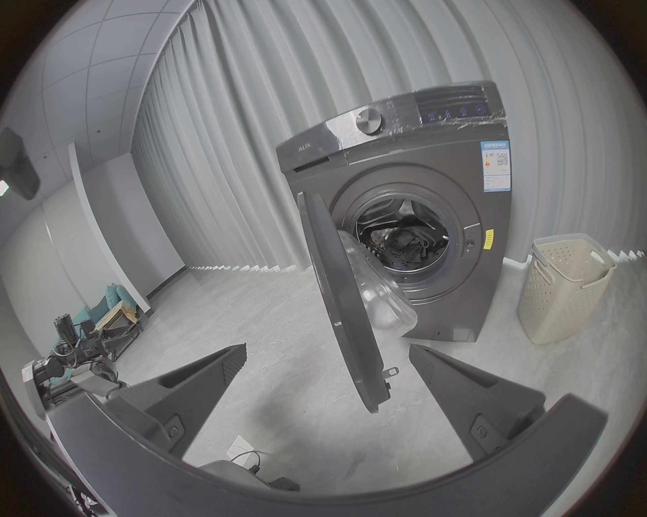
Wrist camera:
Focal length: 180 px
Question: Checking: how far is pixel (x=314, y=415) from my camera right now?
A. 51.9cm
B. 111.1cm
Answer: A. 51.9cm

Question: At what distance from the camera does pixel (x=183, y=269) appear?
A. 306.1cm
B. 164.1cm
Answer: A. 306.1cm

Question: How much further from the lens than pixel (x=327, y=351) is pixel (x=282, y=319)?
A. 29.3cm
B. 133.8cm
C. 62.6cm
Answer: A. 29.3cm

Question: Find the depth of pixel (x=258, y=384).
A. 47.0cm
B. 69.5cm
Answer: B. 69.5cm

